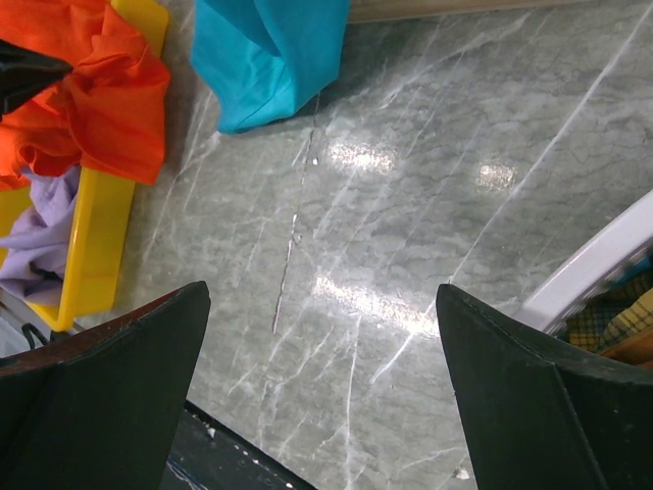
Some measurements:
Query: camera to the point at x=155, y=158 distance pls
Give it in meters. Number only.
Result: 0.395
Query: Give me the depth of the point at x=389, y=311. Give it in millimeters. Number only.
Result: 287
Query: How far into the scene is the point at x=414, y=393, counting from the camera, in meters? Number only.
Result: 0.277
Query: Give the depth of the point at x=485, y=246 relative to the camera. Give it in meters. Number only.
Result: 0.252
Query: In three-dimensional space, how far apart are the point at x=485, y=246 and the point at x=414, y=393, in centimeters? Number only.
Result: 11.2
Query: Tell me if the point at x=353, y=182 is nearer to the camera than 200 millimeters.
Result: no
